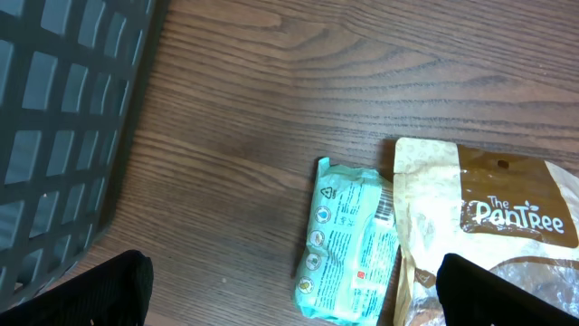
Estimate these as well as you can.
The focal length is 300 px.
> If you use the teal packet as a reference, is the beige bag near [487, 204] on the left or the right in the photo?
right
> In the image, should the teal packet move up or down to reach the beige bag near [487, 204]?
up
